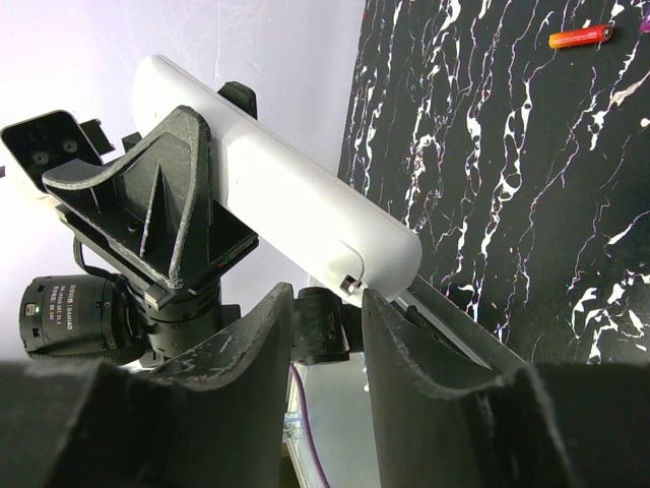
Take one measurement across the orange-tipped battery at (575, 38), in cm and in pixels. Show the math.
True size ≈ 4.3 cm
Opposite edges: (549, 43), (612, 31)
Size in pixels = √((612 − 549)² + (43 − 31)²) = 64 px
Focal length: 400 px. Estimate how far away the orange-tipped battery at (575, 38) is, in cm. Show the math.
Depth = focal length × true size / size in pixels = 400 × 4.3 / 64 = 26.9 cm
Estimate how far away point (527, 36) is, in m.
0.33
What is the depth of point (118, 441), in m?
0.04
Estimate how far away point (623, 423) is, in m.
0.03
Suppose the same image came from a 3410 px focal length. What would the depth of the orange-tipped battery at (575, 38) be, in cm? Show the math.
Depth = focal length × true size / size in pixels = 3410 × 4.3 / 64 = 229.1 cm
